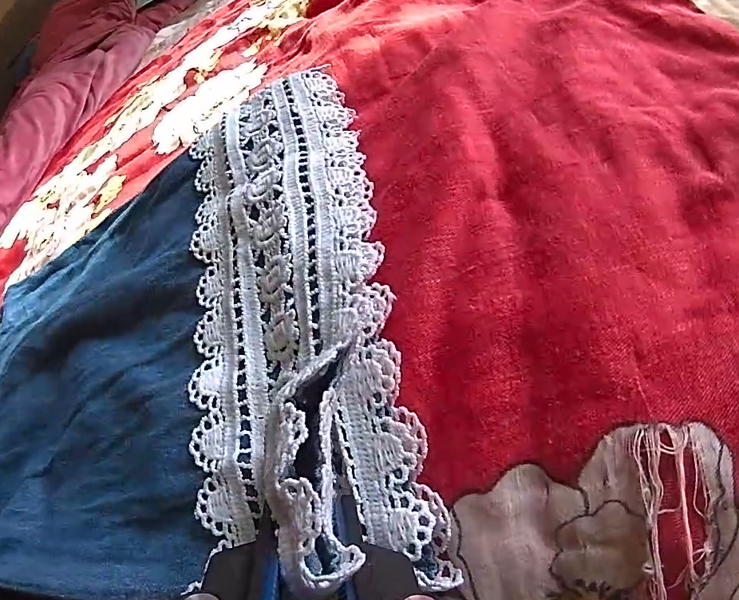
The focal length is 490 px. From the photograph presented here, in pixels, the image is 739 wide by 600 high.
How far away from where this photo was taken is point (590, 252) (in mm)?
119

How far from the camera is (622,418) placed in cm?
9.4

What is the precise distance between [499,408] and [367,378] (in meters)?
0.033

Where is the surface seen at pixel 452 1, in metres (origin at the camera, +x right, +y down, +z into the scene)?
(0.051, -0.173, 0.241)

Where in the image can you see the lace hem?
(292,313)

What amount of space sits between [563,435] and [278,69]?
312mm

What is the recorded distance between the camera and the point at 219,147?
0.191m

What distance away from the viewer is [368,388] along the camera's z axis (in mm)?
120

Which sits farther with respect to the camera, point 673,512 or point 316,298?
point 316,298

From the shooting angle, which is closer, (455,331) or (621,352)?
(621,352)

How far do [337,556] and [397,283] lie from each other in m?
0.079

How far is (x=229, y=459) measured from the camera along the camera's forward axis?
0.415ft

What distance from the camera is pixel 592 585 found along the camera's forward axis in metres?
0.085

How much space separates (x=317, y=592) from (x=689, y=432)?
85 mm

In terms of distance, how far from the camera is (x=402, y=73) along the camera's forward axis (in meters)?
0.216

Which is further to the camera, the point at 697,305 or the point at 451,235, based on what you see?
the point at 451,235

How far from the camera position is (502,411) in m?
0.109

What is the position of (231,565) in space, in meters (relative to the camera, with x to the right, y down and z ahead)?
(-0.026, 0.051, 0.082)
